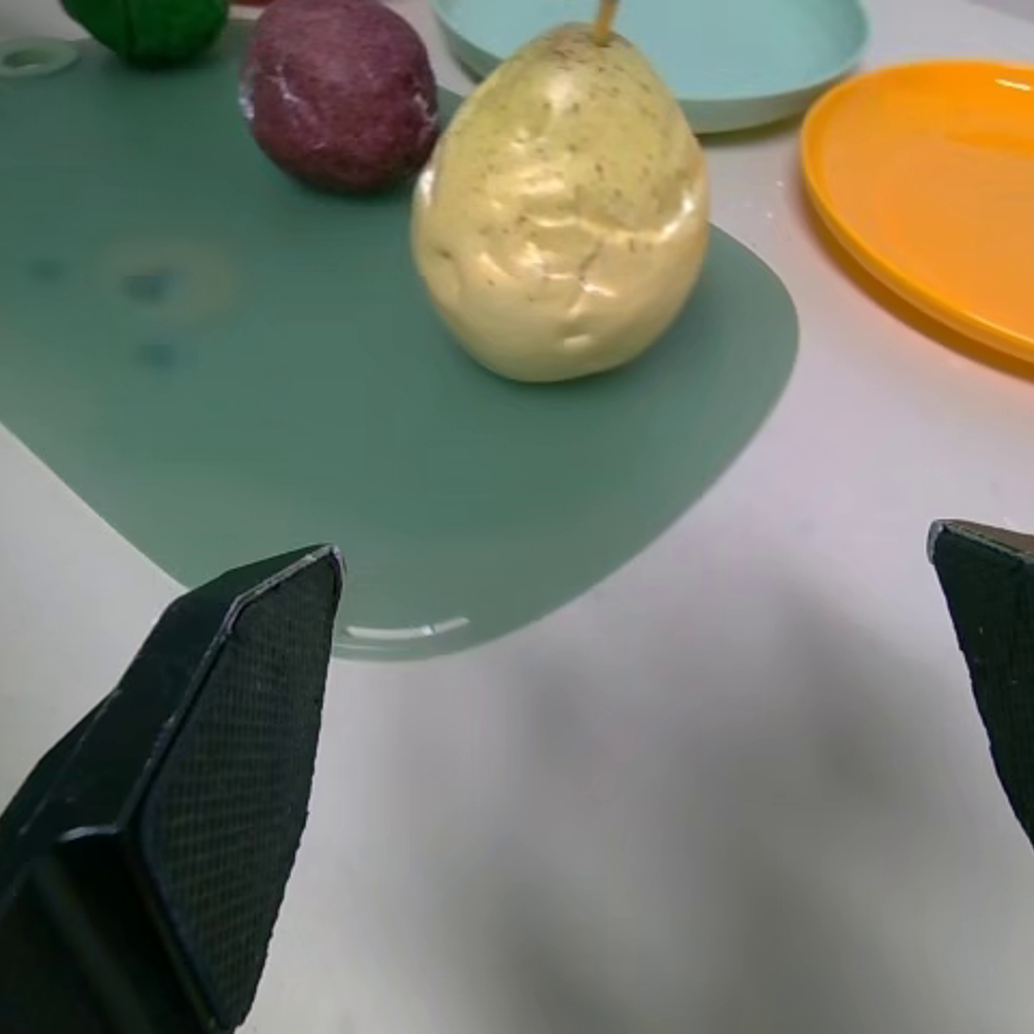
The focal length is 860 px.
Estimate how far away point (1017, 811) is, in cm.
8.5
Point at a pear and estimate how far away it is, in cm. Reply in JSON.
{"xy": [561, 212], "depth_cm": 18.3}
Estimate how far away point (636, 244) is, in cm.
18.9
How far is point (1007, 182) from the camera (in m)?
0.332
